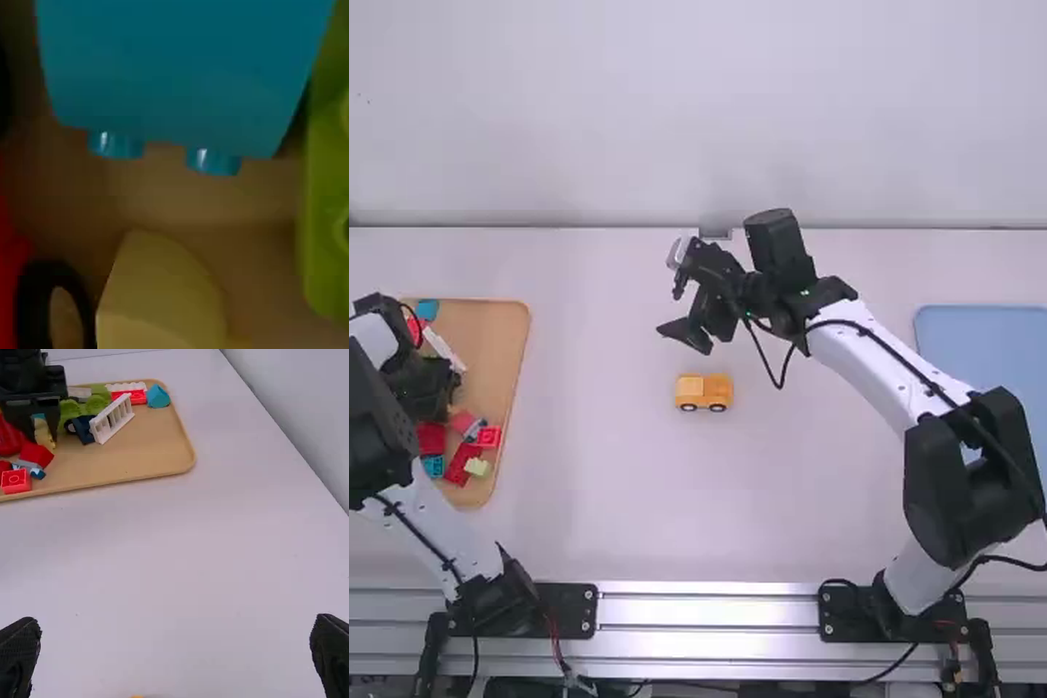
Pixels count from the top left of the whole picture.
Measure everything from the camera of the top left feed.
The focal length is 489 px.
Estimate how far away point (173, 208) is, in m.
0.093
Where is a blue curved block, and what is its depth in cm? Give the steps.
Position in the image: (185, 36)
Opposite edges: (40, 56), (314, 56)
Apparent size = 314 - 40 = 274 px
True size ≈ 3.2 cm
Distance = focal length * true size / apparent size = 489 * 3.2 / 274 = 5.7 cm
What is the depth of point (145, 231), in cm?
9.6
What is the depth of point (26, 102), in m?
0.087
